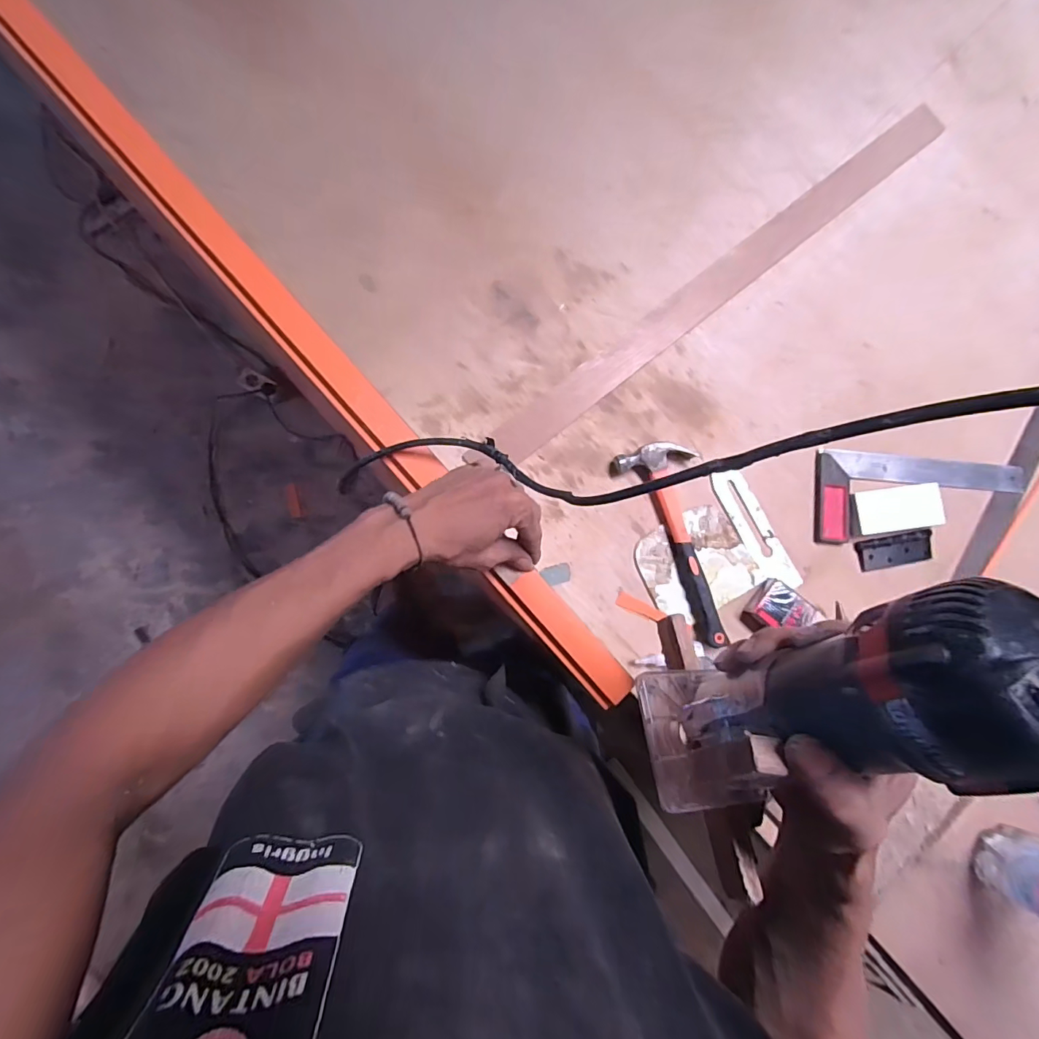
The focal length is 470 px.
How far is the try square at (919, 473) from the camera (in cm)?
63.4
